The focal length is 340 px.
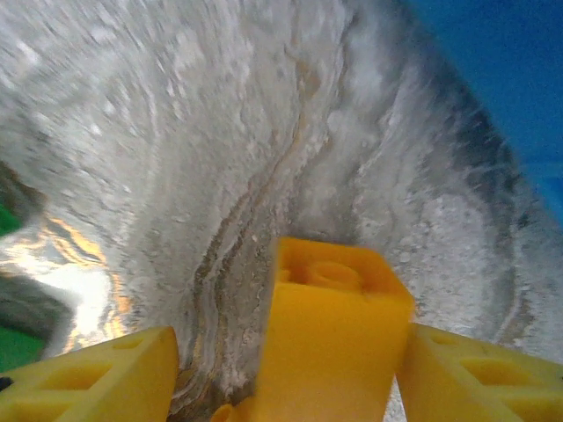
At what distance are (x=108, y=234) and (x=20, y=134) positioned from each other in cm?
3.4

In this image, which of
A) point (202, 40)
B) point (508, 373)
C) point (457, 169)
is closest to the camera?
point (508, 373)

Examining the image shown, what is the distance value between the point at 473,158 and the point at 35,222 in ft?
0.441

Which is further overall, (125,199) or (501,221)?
(501,221)

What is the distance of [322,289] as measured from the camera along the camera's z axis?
77mm

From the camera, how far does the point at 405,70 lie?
10.3 cm

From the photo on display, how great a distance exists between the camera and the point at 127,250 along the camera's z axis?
0.328 feet

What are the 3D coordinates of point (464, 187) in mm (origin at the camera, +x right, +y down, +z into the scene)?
(61, -8, 114)

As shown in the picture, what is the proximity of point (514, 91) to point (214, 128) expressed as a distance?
2.90 inches

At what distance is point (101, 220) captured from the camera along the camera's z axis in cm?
9.7

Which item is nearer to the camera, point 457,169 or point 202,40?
point 202,40

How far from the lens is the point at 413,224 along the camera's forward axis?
0.374 ft

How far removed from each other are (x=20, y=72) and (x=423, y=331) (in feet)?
0.393

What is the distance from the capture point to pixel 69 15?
0.086 metres

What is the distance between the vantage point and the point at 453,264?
0.120 meters

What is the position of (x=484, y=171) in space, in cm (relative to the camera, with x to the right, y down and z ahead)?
(6.8, -1.3, 11.4)

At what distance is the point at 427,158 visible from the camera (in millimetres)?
110

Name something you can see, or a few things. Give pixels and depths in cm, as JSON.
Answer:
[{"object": "orange-yellow lego", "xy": [339, 335], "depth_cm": 8.0}]
